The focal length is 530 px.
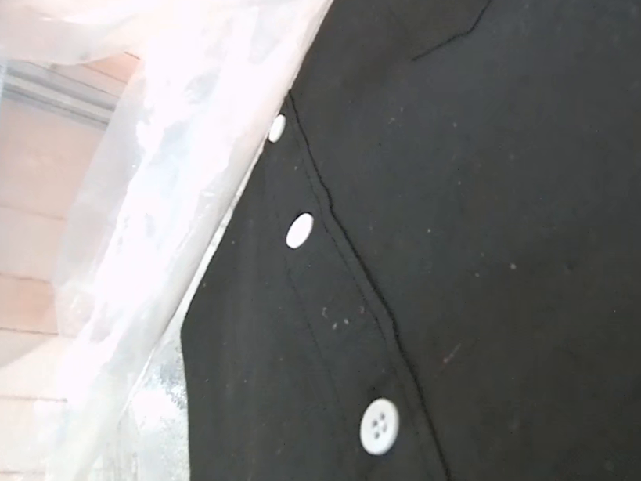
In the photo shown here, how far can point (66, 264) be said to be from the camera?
64.1 centimetres

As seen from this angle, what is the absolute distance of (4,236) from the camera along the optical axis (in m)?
0.629

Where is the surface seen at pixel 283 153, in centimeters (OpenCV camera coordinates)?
(-1.3, -3.2, 21.6)

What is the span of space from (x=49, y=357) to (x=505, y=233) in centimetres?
63.2

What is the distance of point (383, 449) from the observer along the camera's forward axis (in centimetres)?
12.1

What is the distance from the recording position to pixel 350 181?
165 millimetres

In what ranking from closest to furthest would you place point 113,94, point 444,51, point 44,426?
point 444,51 → point 44,426 → point 113,94

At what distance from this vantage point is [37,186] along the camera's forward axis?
656mm

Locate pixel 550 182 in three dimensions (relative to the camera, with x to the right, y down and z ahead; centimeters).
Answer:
(4.7, -1.1, 10.1)

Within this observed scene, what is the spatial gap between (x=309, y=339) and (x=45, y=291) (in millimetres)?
571

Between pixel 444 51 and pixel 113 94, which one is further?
pixel 113 94

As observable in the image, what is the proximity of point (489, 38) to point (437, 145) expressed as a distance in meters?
0.027

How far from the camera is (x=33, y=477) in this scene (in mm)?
599

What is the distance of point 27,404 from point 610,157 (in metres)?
0.660

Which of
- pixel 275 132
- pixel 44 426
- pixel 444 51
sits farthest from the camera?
pixel 44 426

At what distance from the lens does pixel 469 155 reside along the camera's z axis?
12.4cm

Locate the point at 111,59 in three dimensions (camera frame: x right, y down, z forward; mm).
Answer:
(-230, -191, 657)

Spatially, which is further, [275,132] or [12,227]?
[12,227]

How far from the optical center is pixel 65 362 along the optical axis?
25.01 inches

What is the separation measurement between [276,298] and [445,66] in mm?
89

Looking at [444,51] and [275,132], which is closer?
[444,51]

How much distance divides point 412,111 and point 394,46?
0.033 m

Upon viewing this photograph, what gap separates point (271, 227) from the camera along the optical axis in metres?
0.205
